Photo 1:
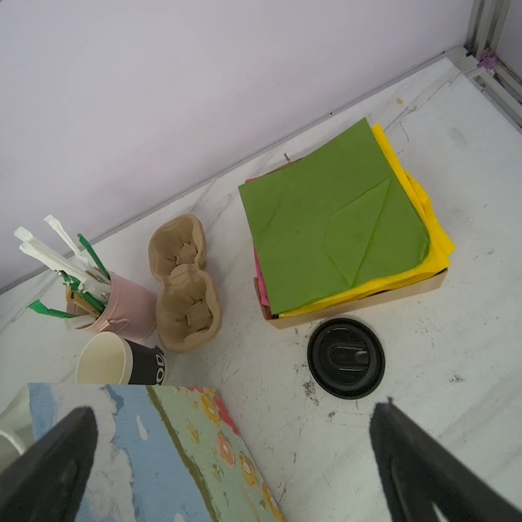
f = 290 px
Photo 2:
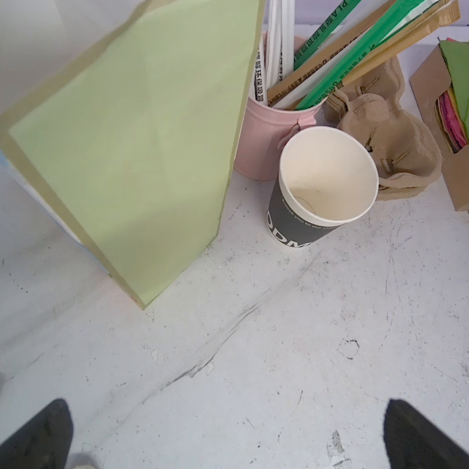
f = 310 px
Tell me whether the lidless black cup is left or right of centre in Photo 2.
right
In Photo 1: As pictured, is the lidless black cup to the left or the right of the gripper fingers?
left
